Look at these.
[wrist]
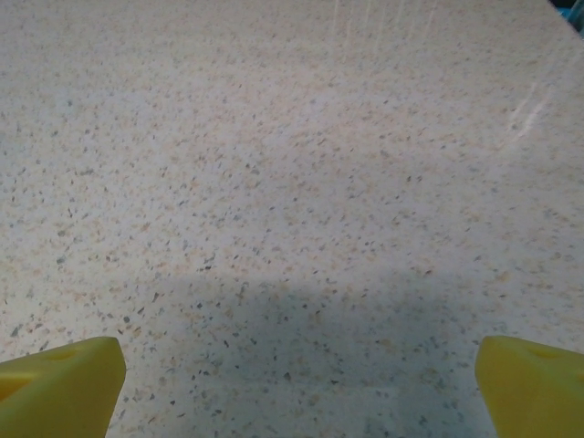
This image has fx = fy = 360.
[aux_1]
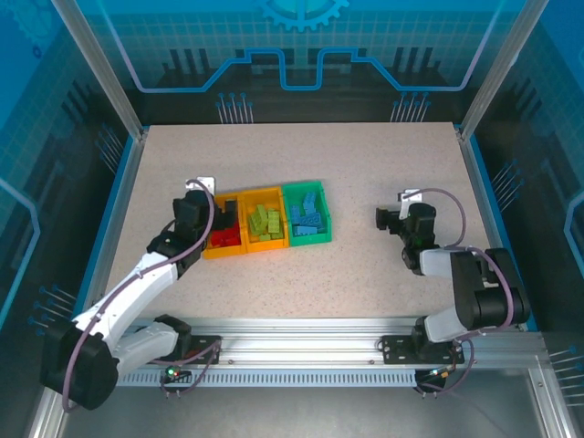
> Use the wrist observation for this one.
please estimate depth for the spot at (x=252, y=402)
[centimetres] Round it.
Relative to the camera, the spot at (x=252, y=402) sits at a depth of 14 cm.
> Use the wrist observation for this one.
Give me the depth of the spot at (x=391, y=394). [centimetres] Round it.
The distance between the lens and the spot at (x=391, y=394) is 15 cm.
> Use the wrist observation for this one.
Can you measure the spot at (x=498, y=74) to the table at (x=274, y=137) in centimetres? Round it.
The spot at (x=498, y=74) and the table at (x=274, y=137) are 20 cm apart.
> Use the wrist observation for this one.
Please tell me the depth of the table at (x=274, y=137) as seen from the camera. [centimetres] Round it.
Along the camera's viewing axis, the table at (x=274, y=137) is 24 cm out.
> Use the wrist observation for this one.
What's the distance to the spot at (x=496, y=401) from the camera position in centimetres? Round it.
Measured from the camera, the spot at (x=496, y=401) is 9 cm away.
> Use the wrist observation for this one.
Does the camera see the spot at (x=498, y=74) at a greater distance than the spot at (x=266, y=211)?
yep
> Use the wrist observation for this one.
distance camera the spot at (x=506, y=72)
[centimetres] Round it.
The range from the camera to the spot at (x=506, y=72) is 30 cm.
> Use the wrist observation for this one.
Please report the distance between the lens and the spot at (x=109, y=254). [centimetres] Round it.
The distance from the camera to the spot at (x=109, y=254) is 18 cm.
